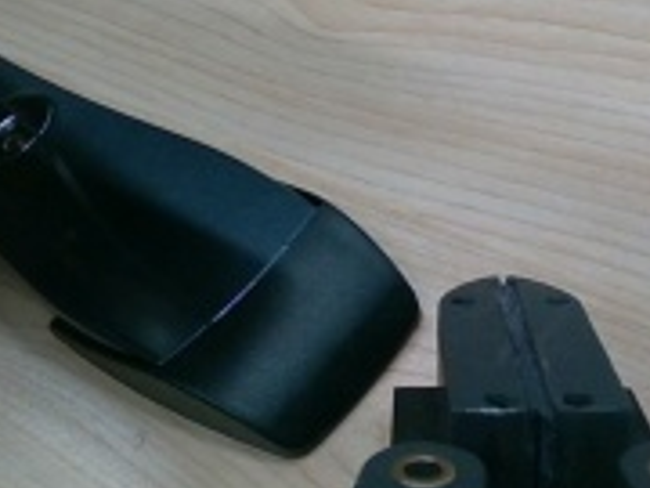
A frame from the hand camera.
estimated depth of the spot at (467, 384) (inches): 2.8
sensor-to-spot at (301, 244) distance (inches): 5.9
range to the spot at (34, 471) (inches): 5.9
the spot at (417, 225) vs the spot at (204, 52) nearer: spot at (417, 225)
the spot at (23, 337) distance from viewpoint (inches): 6.7
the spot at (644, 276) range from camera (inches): 5.7
